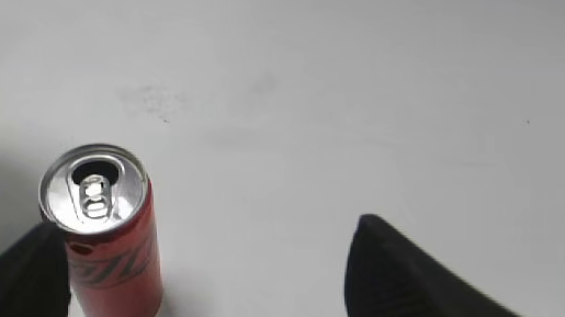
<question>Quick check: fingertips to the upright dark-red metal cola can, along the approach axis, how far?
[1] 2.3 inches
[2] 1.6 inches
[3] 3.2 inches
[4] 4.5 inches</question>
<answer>4</answer>
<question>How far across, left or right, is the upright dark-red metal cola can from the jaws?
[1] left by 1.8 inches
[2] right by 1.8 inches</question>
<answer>1</answer>
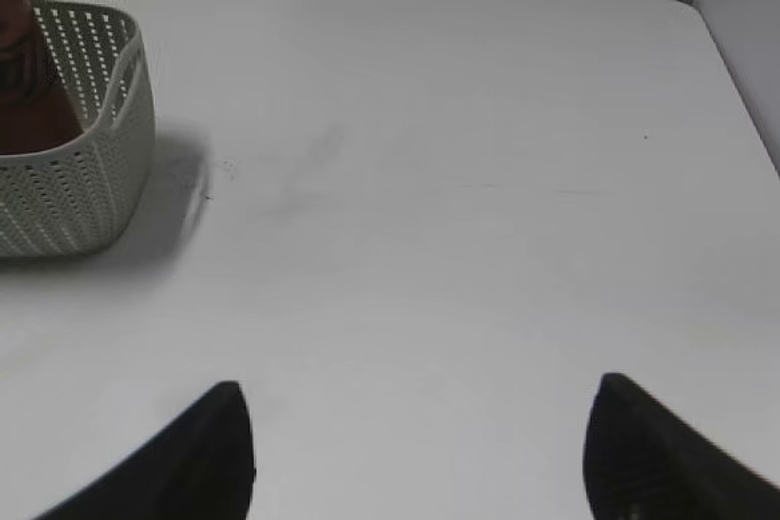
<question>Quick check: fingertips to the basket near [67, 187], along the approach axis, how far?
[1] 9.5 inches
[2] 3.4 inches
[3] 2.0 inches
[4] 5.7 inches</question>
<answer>1</answer>
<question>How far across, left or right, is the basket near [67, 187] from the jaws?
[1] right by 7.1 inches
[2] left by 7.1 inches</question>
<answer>2</answer>
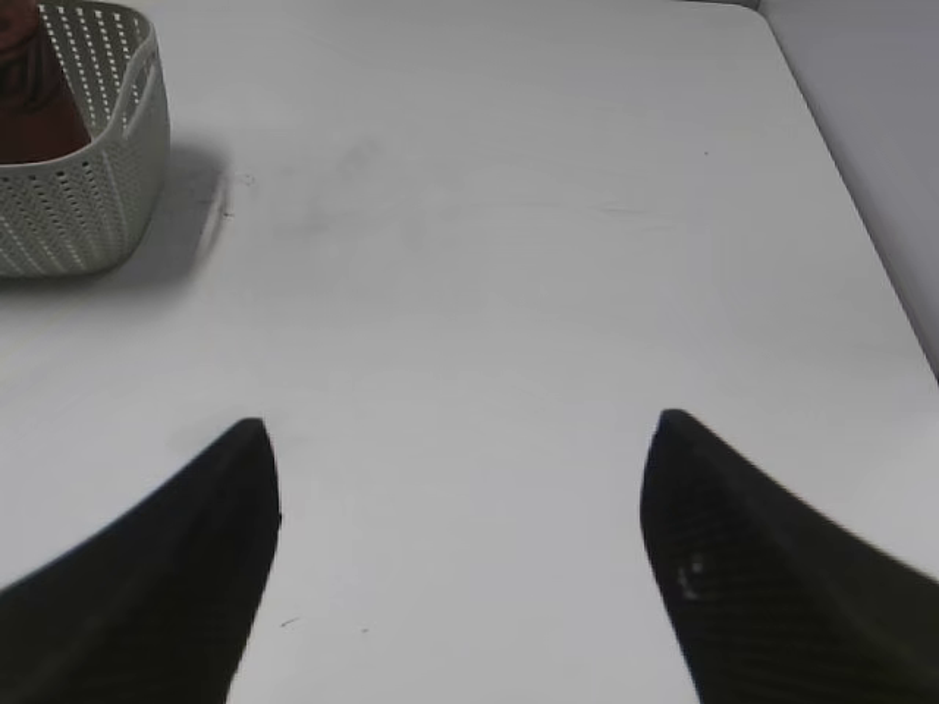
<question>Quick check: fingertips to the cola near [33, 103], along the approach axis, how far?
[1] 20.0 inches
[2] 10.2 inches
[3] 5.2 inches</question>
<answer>2</answer>
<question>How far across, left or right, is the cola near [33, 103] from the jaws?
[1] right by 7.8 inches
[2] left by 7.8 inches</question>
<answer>2</answer>
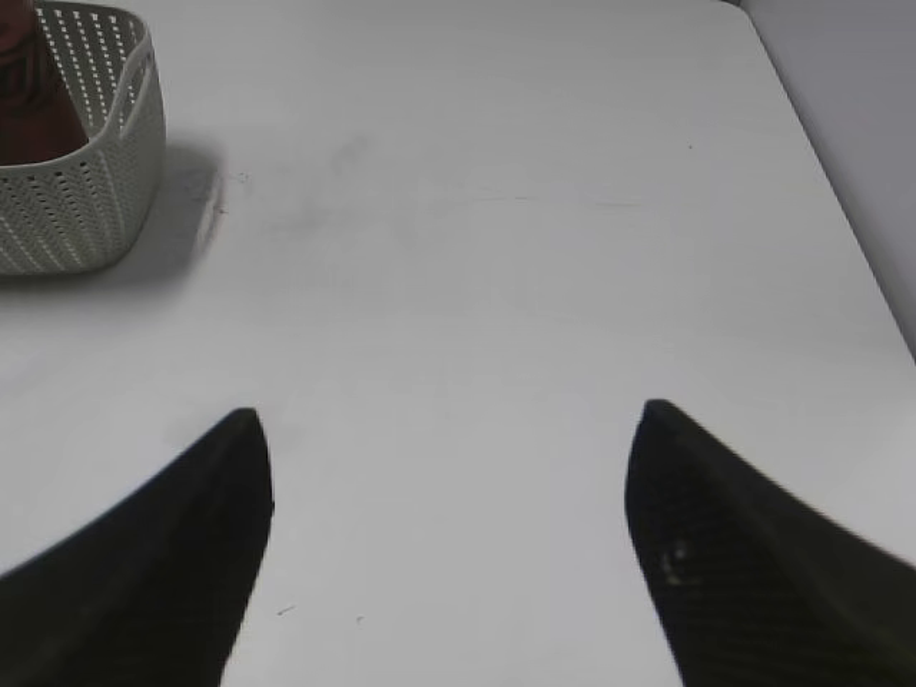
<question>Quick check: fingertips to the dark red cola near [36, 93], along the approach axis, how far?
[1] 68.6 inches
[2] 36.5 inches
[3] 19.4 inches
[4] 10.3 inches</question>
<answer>4</answer>
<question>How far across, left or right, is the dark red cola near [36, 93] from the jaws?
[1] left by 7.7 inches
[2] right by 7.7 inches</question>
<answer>1</answer>
